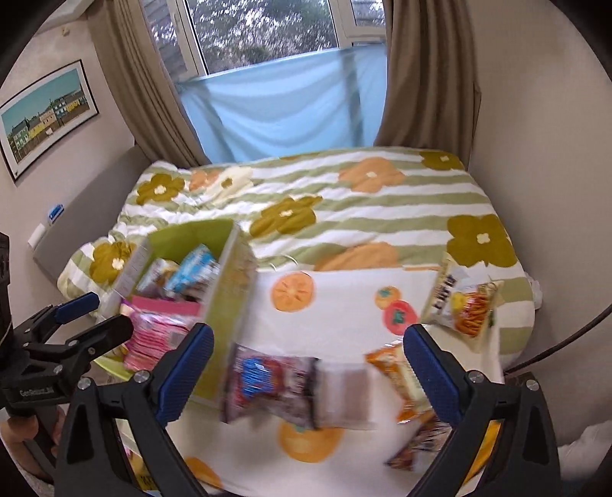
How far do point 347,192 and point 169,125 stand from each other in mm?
1271

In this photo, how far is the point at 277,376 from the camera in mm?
268

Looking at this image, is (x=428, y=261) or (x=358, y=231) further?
(x=358, y=231)

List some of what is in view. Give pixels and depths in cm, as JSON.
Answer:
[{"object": "green-striped floral quilt", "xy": [344, 214], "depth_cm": 83.3}]

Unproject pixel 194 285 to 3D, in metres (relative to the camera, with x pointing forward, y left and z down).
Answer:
(0.377, 0.196, 0.044)

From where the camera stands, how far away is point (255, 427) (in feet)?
0.907

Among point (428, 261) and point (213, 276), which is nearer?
point (213, 276)

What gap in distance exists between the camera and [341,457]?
229 millimetres

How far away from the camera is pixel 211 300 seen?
0.294 metres

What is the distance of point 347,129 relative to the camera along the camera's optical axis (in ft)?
4.351

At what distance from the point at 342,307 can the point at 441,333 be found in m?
0.173

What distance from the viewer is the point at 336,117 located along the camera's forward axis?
4.171 feet

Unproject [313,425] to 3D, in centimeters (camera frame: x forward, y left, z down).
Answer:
(24.4, -0.9, 21.0)

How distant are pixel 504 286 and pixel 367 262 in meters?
0.432

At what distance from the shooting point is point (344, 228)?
2.544ft

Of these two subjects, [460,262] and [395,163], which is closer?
[460,262]

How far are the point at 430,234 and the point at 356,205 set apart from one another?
0.978 ft

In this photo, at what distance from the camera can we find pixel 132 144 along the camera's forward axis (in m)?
1.206
